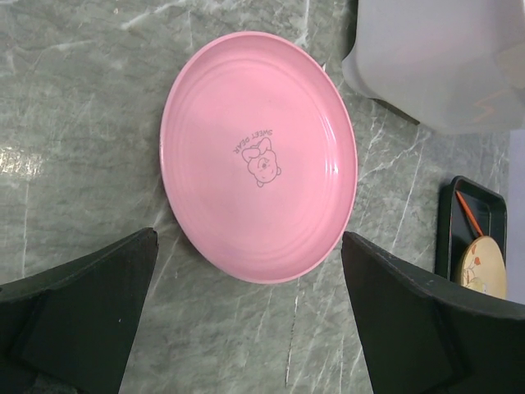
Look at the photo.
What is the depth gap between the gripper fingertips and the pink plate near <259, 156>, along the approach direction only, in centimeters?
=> 12.5
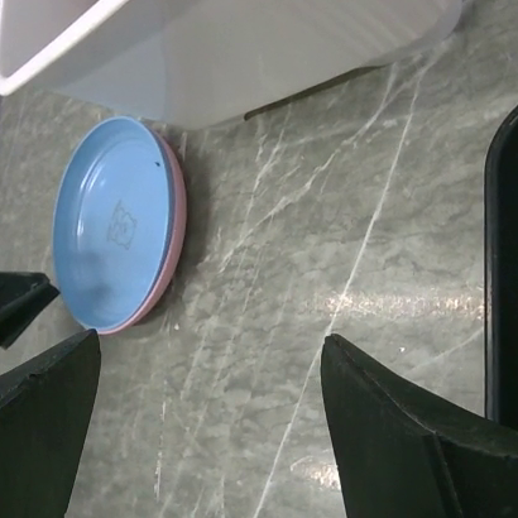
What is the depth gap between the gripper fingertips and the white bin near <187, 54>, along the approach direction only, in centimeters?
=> 19.2
